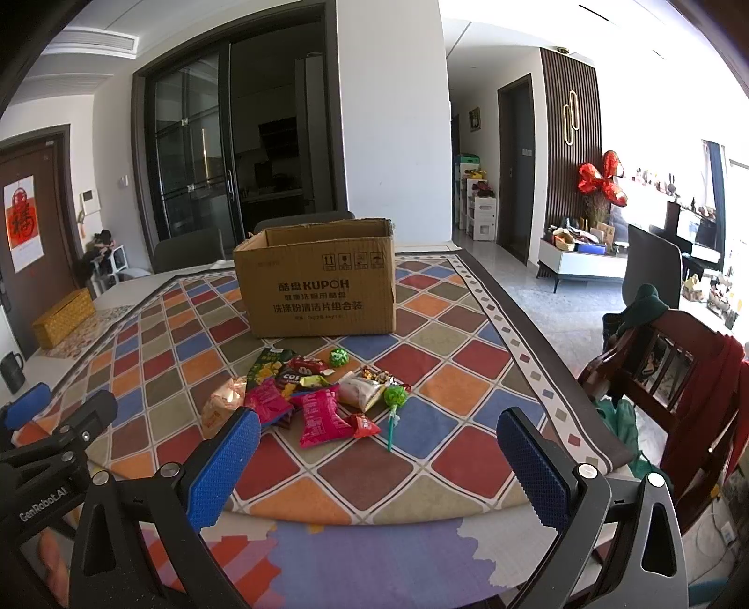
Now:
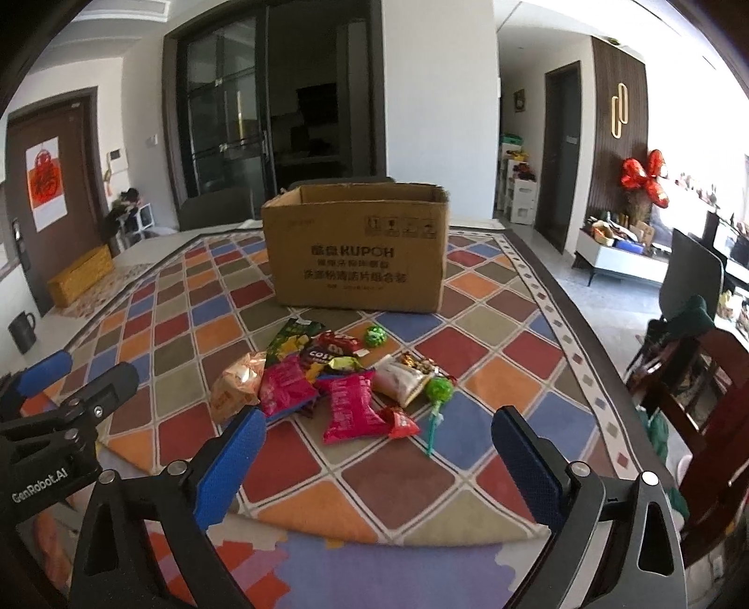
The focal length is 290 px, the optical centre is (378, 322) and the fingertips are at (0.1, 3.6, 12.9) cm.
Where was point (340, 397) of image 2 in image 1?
[311, 407]
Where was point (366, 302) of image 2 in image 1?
[329, 329]
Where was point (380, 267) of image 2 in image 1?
[339, 297]
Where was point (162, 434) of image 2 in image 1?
[160, 455]
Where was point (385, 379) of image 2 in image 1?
[348, 391]
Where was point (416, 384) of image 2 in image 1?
[374, 392]
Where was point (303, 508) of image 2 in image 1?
[287, 500]
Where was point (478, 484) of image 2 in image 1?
[434, 469]
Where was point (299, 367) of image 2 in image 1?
[275, 388]
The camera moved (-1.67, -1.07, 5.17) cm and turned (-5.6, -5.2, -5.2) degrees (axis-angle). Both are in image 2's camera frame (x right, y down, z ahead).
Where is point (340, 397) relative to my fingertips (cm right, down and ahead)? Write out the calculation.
Match in image 1: (311, 407)
Lens distortion: too large to triangulate
Depth ≈ 23.6 cm
Right of the camera ≈ -3.2 cm
Down from the camera ≈ 6.3 cm
Offset = (right, down, depth) - fingertips = (-3.2, 6.3, 23.6) - (0.1, 3.6, 12.9) = (-3.3, 2.7, 10.7) cm
Would closing now pinch that exact spot? no
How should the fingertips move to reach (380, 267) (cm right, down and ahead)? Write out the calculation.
Match in image 1: (339, 297)
Lens distortion: too large to triangulate
Depth ≈ 34.6 cm
Right of the camera = (x - centre x) × depth / focal length = (380 - 378) × 34.6 / 290 = 0.2 cm
Down from the camera = (y - centre y) × depth / focal length = (267 - 322) × 34.6 / 290 = -6.6 cm
Offset = (right, down, depth) - fingertips = (0.2, -6.6, 34.6) - (0.1, 3.6, 12.9) = (0.1, -10.2, 21.7) cm
Would closing now pinch that exact spot? no
